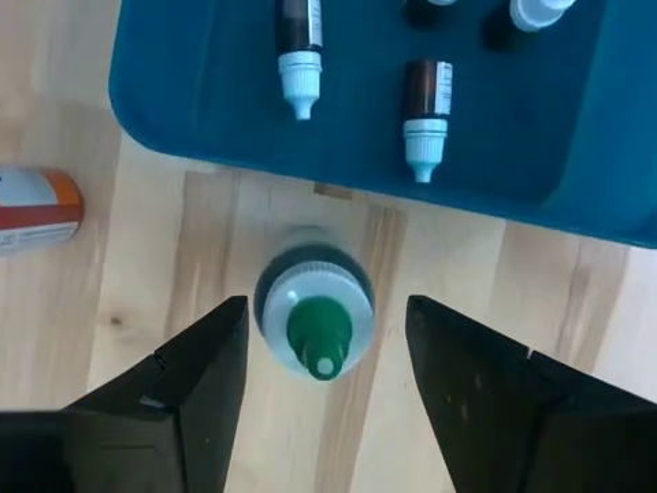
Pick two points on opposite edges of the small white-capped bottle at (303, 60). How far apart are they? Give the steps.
Actual size ≈ 1.7 cm
Edge pixels: (278, 60), (320, 60)
Size in pixels = 320 - 278 = 42 px
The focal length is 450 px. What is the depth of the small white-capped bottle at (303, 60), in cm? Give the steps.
Depth = focal length * actual size / size in pixels = 450 * 1.7 / 42 = 18.2 cm
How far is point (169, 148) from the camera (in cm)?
13.6
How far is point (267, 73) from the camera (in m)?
0.190
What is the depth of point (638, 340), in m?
0.206
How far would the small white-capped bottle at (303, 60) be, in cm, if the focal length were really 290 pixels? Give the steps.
Depth = focal length * actual size / size in pixels = 290 * 1.7 / 42 = 11.7 cm
